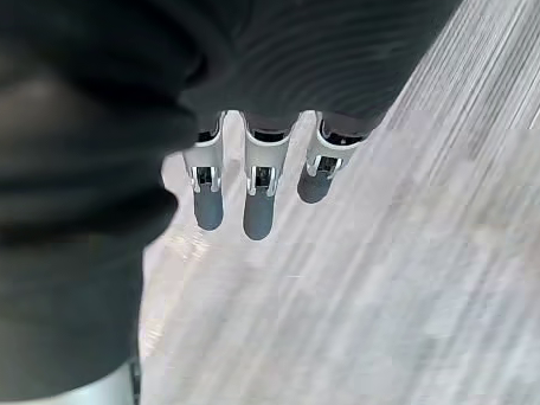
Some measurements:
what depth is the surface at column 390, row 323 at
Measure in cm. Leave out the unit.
52
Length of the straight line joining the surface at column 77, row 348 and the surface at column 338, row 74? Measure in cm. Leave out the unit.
7
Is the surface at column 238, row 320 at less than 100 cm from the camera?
yes
